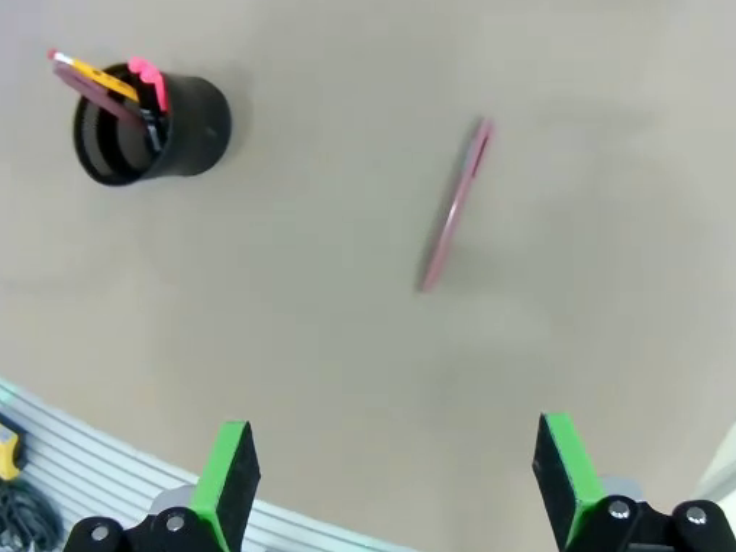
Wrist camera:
<question>Identify the one closer to the camera: the spot at <383, 422> or the spot at <581, 6>.</question>
<answer>The spot at <581, 6>, I think.</answer>
<question>In terms of distance from the camera, does the spot at <697, 42> exceed the spot at <499, 542>? (yes/no)</question>
<answer>no</answer>
<question>How far away does the spot at <249, 341> sit from the point where this was shot?</question>
<answer>44.1 centimetres.</answer>
